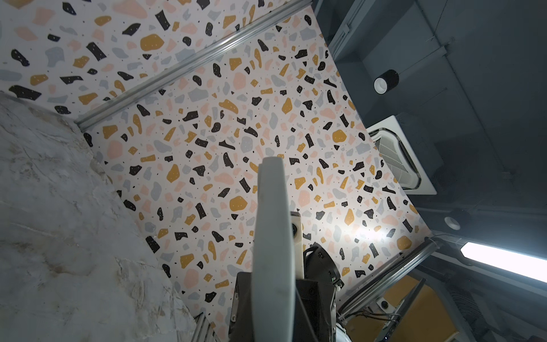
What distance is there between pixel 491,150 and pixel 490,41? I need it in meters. 1.016
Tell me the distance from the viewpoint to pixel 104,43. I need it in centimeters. 48.4
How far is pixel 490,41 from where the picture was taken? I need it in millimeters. 1737
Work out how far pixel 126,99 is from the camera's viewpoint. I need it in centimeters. 65.5
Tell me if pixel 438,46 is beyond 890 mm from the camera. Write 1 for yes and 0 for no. 1
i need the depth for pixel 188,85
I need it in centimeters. 71.1
